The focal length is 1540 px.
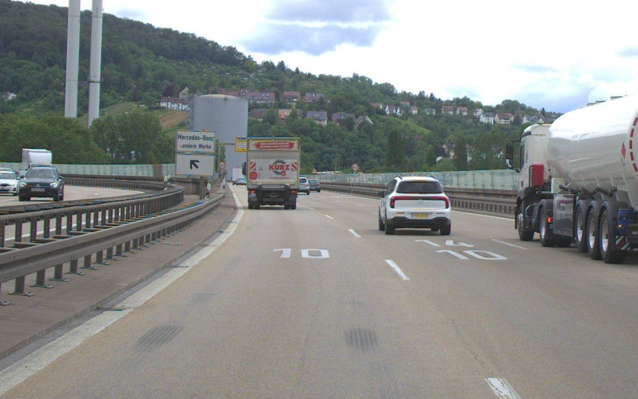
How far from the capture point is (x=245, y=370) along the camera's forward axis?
1270cm

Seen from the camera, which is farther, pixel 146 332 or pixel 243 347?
pixel 146 332

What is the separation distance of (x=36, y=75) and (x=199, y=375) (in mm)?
5030

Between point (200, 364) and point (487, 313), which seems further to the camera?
point (487, 313)

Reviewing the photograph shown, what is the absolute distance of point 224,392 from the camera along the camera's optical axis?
1130 centimetres

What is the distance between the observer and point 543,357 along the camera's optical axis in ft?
45.2

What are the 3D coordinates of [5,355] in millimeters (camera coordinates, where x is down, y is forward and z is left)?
(1292, 12931, 2622)

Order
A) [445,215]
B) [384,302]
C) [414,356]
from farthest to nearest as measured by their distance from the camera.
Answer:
[445,215]
[384,302]
[414,356]

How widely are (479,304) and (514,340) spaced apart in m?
4.43

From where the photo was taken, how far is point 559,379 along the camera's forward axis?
1222cm

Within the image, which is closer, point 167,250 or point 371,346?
point 371,346

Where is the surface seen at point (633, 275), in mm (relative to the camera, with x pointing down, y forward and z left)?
(1296, 26245, -5405)

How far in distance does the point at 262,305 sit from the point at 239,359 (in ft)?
19.2

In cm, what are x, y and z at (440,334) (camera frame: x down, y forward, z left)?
(138, 1580, -125)

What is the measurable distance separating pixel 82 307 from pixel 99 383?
19.6 ft

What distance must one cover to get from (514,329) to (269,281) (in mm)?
7957

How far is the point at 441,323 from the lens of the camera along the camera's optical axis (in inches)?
671

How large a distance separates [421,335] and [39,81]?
15.6 ft

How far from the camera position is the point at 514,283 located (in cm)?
2397

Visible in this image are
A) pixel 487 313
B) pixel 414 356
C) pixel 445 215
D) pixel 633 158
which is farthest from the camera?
pixel 445 215

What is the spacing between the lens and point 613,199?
31.9m

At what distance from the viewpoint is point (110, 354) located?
44.9 ft

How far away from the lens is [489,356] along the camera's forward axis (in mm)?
13769
